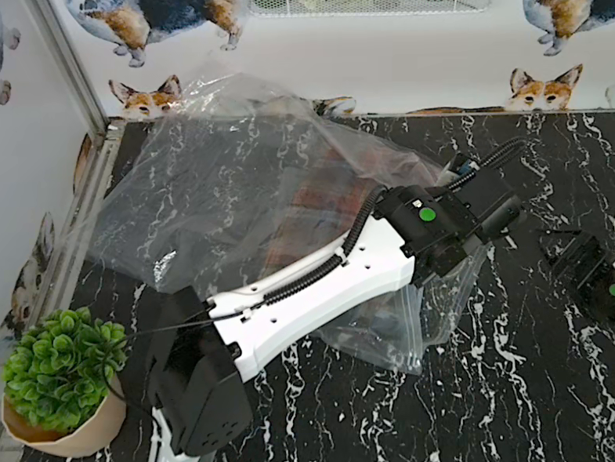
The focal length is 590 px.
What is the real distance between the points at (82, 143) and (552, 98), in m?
1.000
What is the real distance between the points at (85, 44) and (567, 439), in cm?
106.5
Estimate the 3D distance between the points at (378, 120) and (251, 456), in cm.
68.7
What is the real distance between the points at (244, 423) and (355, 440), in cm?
37.7
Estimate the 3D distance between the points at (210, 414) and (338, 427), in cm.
43.7
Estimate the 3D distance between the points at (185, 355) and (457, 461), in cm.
48.7
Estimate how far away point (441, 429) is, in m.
0.842
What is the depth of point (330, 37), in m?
1.130
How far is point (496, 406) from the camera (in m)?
0.859
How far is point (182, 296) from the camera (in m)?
0.483
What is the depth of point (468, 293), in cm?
97.2
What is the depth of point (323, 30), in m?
1.120
